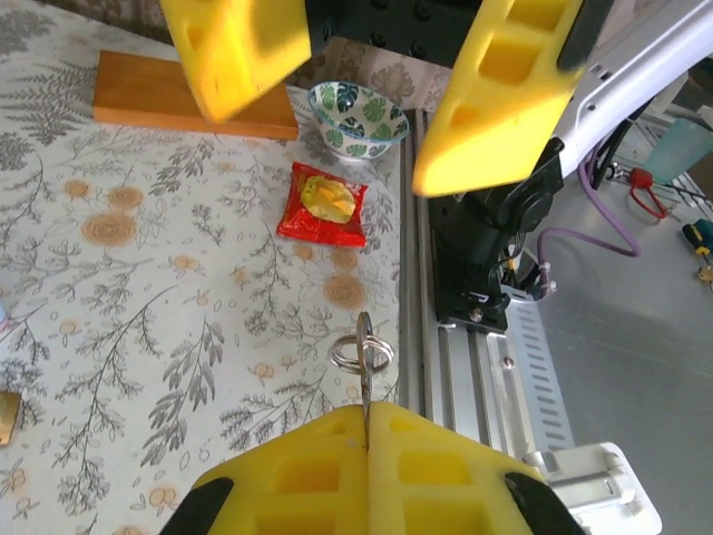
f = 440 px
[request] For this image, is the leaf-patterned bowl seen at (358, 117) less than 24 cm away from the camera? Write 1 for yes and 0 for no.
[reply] 0
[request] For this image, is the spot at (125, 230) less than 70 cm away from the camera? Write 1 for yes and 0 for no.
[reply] 1
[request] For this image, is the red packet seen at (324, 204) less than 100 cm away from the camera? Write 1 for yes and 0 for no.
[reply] 1
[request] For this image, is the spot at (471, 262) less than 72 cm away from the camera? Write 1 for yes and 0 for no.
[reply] 1
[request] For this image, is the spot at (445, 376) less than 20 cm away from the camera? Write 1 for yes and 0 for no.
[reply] 0
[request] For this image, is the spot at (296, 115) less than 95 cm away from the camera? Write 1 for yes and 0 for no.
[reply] 1
